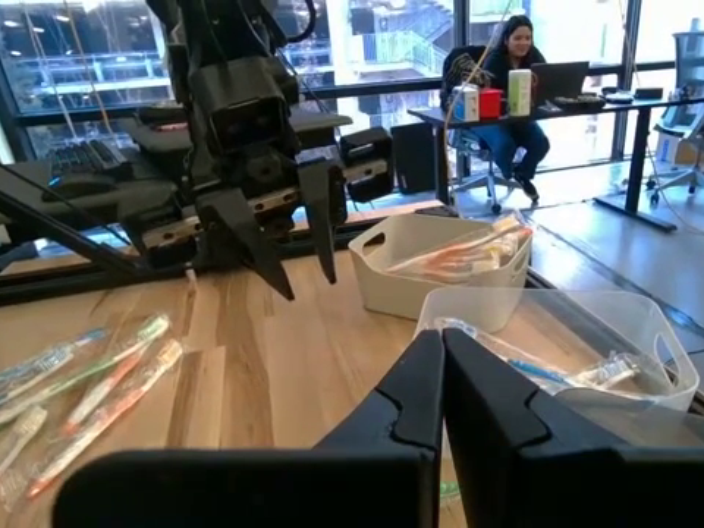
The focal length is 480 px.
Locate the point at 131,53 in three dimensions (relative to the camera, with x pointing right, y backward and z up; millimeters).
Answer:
(-1464, -3349, 1409)

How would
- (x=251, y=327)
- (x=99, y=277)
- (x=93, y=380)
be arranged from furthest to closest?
1. (x=99, y=277)
2. (x=251, y=327)
3. (x=93, y=380)

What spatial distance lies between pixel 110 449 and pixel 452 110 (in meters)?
2.232

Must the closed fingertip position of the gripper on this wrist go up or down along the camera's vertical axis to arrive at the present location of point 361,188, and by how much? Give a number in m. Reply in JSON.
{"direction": "up", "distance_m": 0.075}

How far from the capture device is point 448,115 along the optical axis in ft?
7.699

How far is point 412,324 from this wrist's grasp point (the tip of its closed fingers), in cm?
43.9

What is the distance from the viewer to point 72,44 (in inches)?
128.55

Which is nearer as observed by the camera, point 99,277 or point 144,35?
point 99,277

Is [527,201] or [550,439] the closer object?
[550,439]

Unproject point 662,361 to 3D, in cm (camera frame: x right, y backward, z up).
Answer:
(24.3, -35.0, -7.7)

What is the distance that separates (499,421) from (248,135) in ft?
0.931

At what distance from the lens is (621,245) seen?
104.43 inches

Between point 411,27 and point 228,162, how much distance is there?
3634 mm

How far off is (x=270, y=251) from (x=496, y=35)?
2.729m

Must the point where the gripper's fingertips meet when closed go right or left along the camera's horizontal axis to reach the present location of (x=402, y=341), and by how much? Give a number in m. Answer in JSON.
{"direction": "right", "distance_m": 0.033}

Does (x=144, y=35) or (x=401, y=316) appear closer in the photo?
(x=401, y=316)

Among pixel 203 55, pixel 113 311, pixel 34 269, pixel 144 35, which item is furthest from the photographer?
pixel 144 35

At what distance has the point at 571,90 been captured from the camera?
251.1 cm

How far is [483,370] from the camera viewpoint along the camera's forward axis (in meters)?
0.080

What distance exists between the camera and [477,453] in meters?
0.073

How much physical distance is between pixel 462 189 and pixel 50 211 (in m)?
2.971

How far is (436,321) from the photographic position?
0.430m

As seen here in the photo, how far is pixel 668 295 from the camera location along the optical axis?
209.9cm

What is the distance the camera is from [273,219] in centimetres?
34.7

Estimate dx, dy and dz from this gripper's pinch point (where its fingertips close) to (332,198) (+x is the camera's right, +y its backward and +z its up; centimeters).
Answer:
(-3.5, -22.1, 6.3)

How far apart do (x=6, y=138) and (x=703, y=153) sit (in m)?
4.792

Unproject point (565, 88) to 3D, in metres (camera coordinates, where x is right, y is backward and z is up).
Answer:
(1.165, -2.490, 0.958)
